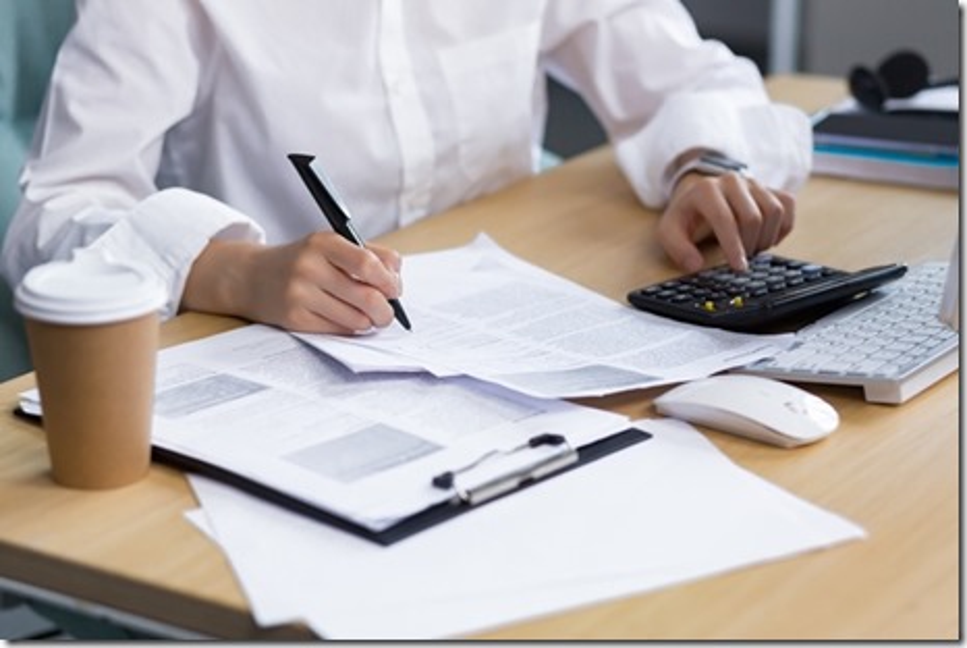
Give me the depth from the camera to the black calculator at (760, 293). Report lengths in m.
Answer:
It's roughly 1.485 metres from the lens.
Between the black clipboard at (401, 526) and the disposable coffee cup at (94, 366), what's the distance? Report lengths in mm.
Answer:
The distance is about 167 millimetres.
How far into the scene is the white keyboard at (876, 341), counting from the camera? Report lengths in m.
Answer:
Depth: 1.414 metres.
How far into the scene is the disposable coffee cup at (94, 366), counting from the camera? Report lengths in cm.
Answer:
Looks like 122.5 centimetres.
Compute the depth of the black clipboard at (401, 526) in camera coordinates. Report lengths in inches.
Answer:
It's about 47.6 inches away.
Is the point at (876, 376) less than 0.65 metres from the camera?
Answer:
No
